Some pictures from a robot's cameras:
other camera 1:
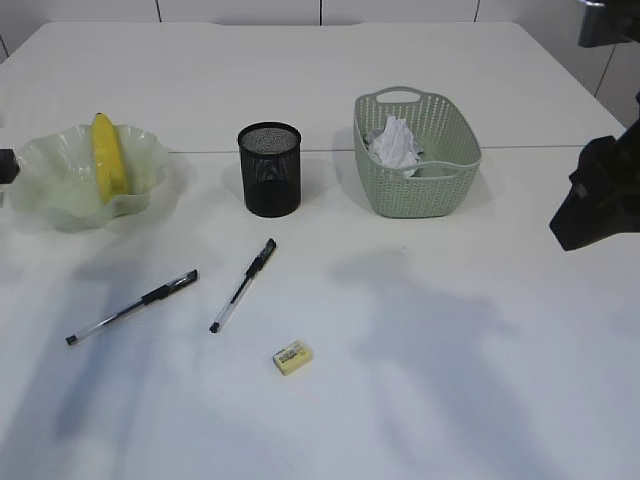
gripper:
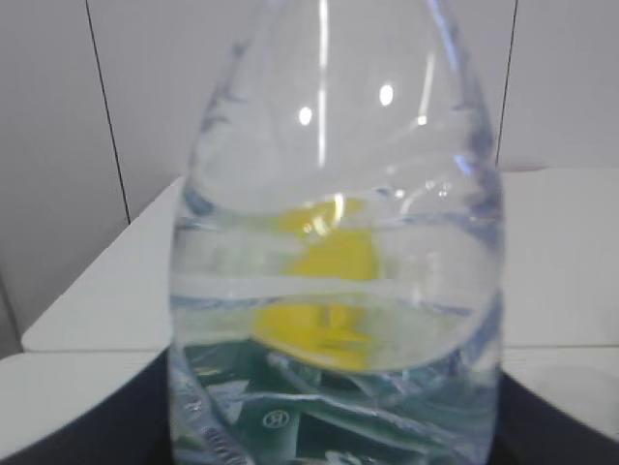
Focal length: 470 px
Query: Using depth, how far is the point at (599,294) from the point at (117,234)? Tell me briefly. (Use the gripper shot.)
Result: Approximately 88.5 cm.
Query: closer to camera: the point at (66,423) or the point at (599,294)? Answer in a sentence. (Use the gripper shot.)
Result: The point at (66,423) is closer to the camera.
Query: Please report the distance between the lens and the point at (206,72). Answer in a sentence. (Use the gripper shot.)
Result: The camera is 89.7 cm from the point at (206,72).
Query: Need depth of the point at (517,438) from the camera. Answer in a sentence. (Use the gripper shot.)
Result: That's 6.6 cm.
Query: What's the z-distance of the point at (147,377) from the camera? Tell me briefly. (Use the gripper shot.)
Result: Estimated at 8.6 cm.
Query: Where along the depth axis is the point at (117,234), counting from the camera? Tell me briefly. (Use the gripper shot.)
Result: Roughly 102.6 cm.
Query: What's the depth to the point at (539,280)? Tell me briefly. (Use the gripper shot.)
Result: Looks like 57.8 cm.
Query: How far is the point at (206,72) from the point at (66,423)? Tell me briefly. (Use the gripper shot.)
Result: 67.1 cm
